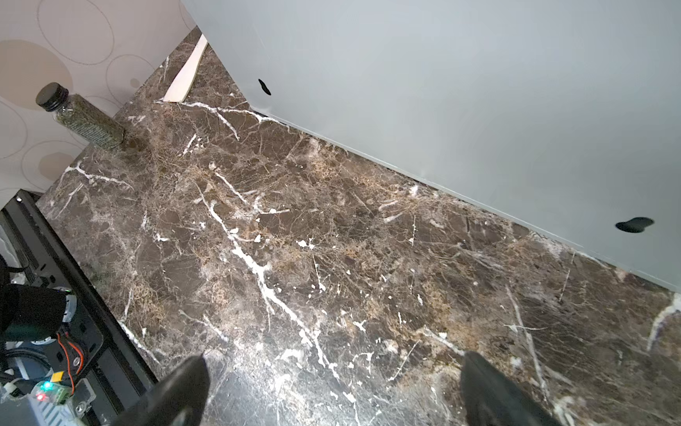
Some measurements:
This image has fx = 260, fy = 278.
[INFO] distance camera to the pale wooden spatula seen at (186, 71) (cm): 50.8
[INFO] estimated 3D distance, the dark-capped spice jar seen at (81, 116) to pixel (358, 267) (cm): 49.7
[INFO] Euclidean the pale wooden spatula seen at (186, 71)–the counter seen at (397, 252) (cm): 51.7
